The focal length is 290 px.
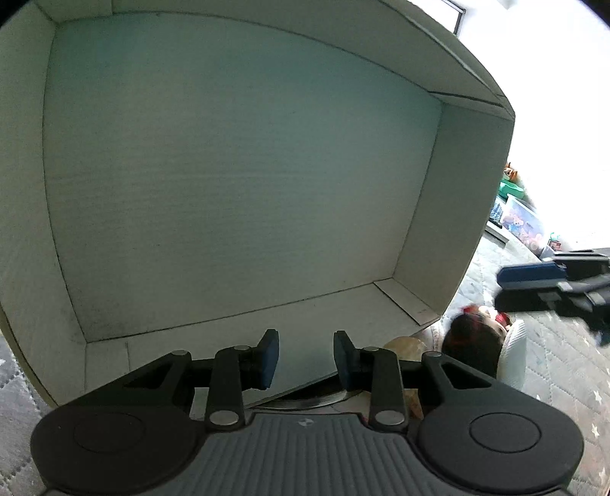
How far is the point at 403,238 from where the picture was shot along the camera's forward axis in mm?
296

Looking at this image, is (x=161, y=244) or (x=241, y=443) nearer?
(x=241, y=443)

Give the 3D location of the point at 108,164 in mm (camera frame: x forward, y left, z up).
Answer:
(116, 105, 55)

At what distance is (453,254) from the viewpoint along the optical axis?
0.840ft

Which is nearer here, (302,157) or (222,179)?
(222,179)

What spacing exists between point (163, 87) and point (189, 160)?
0.05m

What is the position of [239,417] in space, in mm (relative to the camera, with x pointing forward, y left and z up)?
(61, 17, -37)

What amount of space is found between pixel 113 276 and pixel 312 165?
0.501ft

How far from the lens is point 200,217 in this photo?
164 mm

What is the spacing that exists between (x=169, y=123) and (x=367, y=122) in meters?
0.14

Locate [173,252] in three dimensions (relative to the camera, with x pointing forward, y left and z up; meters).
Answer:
(0.166, 0.085, 0.009)

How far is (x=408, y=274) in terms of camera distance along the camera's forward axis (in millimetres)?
305

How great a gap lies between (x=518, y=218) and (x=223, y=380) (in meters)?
2.08

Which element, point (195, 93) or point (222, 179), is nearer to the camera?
point (195, 93)

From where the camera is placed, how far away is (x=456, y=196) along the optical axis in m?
0.24

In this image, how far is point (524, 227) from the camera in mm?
1479

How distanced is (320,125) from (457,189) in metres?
0.15

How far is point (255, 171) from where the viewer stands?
6.61 inches

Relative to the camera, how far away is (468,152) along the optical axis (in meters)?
0.22

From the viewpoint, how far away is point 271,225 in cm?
19.7

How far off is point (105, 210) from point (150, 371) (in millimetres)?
103

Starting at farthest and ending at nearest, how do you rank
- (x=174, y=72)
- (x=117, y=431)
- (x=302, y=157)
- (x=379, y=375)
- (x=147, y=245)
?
1. (x=302, y=157)
2. (x=147, y=245)
3. (x=174, y=72)
4. (x=379, y=375)
5. (x=117, y=431)

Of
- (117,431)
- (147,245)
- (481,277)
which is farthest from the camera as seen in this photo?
(481,277)
